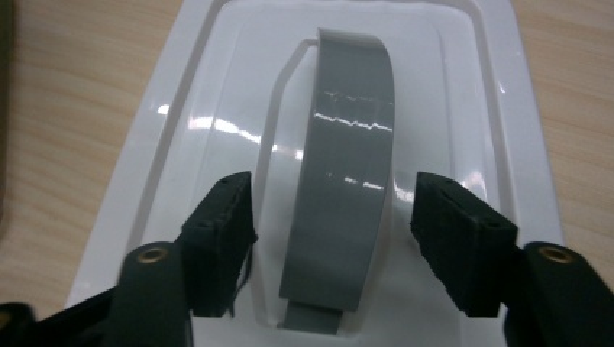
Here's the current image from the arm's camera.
Which of the spot at (556, 187) and the spot at (225, 216) is the camera farther from? Answer in a sentence.
Of the spot at (556, 187) and the spot at (225, 216), the one farther from the camera is the spot at (556, 187).
Quick one: depth of the white lid at (180, 145)? Answer in a sentence.
Judging by eye, the white lid at (180, 145) is 145 mm from the camera.
Depth of the spot at (136, 333) from the viewer? Answer in a sentence.
The distance between the lens and the spot at (136, 333) is 45 mm.
Is the spot at (55, 172) further away from the camera than the spot at (78, 31)? Reply YES or NO.
NO
